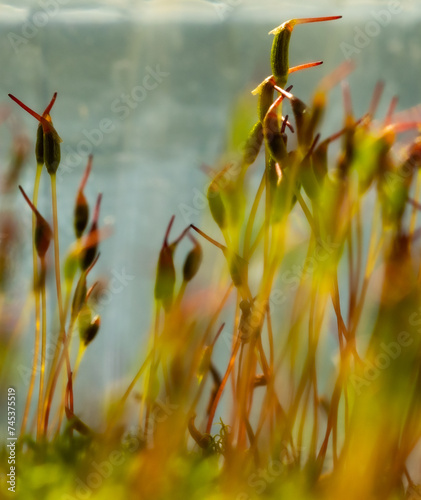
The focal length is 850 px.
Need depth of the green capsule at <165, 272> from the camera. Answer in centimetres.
Somewhere near 3.9 cm.

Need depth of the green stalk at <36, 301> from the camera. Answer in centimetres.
Somewhere near 4.2 cm.

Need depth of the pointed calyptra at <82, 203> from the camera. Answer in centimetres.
Somewhere near 4.1 cm.

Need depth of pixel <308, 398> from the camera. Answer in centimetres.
Somewhere near 4.1 cm.

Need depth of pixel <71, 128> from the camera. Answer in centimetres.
Somewhere near 4.9 cm.

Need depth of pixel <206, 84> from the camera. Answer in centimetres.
Somewhere near 4.9 cm.

